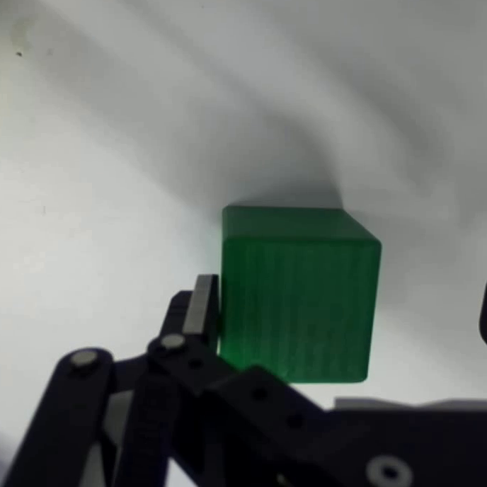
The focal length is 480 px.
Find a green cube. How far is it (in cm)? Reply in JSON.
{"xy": [301, 307], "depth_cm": 15.5}
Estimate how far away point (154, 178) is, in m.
0.19
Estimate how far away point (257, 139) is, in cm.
19.0
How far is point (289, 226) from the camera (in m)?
0.17
